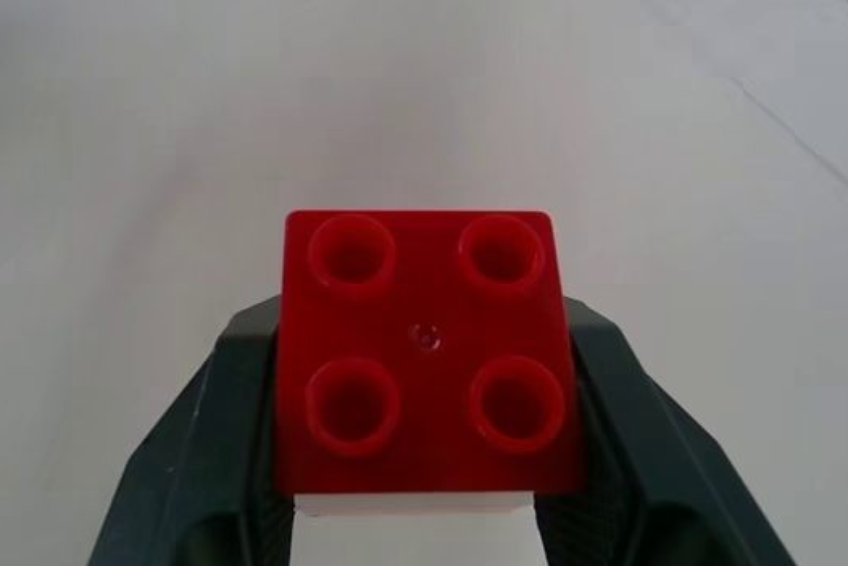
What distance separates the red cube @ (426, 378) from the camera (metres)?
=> ~0.068 m
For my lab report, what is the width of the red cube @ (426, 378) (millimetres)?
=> ~32 mm
